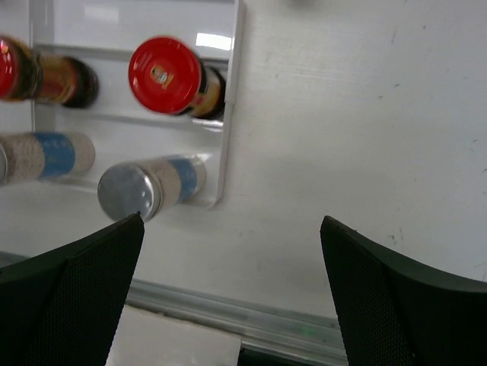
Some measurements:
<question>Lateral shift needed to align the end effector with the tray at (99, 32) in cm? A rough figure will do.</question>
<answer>19 to the left</answer>
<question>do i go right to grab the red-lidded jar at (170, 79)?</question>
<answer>No</answer>
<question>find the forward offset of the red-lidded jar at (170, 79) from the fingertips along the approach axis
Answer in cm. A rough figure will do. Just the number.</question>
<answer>15</answer>
